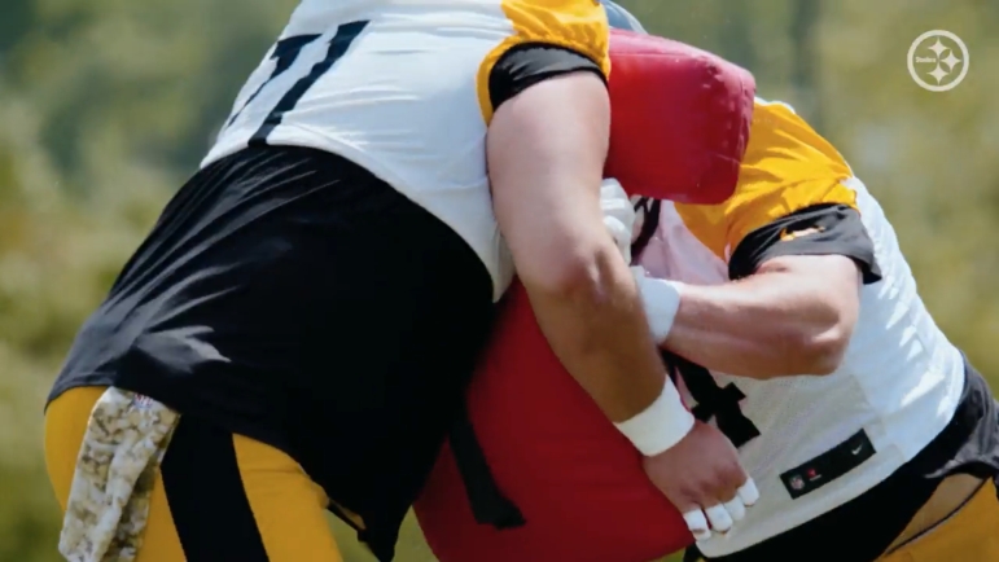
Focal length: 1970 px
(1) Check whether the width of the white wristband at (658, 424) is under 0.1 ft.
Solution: No
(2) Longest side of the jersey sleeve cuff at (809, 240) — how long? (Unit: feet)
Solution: 0.6
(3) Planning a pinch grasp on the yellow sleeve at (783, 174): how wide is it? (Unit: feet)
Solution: 0.6
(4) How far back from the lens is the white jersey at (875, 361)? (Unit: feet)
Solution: 8.7
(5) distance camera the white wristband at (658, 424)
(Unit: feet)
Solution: 7.7
